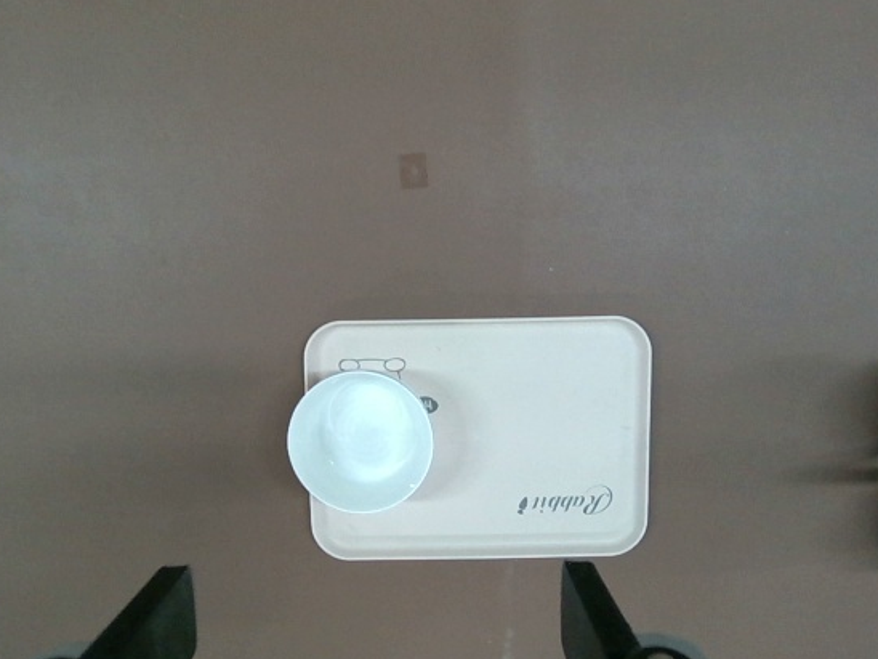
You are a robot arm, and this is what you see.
Does the white bowl seen at 359,433 measure less than 6 cm in width? (yes/no)
Answer:
no
To reach the tray seen at 537,401, does the white bowl seen at 359,433 need to go left or right, judging by the image?
Answer:
right
